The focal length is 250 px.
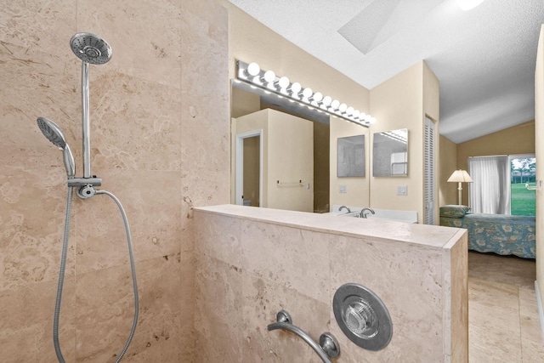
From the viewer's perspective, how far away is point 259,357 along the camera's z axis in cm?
91

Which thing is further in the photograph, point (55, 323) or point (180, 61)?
point (180, 61)

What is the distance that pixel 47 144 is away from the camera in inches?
33.2

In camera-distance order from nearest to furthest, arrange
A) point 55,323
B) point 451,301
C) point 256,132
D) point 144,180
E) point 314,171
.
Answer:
point 451,301 → point 55,323 → point 144,180 → point 256,132 → point 314,171

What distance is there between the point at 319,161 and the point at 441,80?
1.81 metres

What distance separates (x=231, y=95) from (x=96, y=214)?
37.4 inches

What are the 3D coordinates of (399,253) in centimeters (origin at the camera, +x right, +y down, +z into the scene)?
(29, 17, 57)

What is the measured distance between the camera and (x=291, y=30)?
1613 millimetres

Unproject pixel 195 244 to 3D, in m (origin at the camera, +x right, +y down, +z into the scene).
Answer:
(-0.37, 0.31, 1.20)

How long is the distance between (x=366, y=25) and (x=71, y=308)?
2.23 metres

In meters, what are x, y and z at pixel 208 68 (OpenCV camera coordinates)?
(-0.33, -0.58, 1.27)

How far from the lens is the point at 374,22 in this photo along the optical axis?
5.64 feet

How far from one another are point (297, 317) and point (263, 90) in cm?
135

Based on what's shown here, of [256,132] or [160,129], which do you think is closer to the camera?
[160,129]

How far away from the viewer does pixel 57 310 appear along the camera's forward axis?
30.7 inches

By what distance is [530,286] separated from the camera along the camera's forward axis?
2.54m

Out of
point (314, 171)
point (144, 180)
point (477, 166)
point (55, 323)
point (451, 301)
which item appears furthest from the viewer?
point (477, 166)

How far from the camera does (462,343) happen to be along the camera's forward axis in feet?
1.92

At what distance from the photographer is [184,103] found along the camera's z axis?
1179mm

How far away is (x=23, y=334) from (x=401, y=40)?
2.69 metres

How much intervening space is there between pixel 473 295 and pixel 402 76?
2.16m

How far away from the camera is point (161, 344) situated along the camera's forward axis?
1119 mm

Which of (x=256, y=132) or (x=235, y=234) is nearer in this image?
(x=235, y=234)
